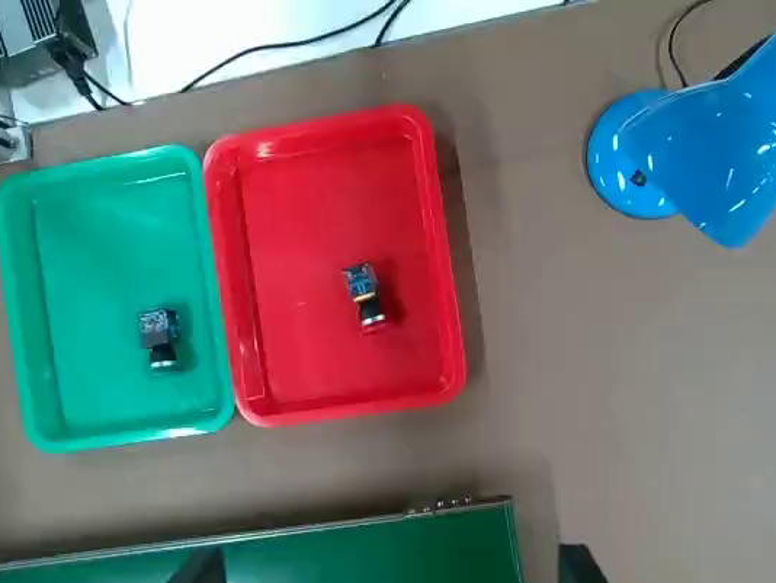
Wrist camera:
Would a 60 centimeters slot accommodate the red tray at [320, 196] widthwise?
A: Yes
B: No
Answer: A
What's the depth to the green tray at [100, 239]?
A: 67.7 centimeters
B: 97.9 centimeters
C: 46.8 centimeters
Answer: A
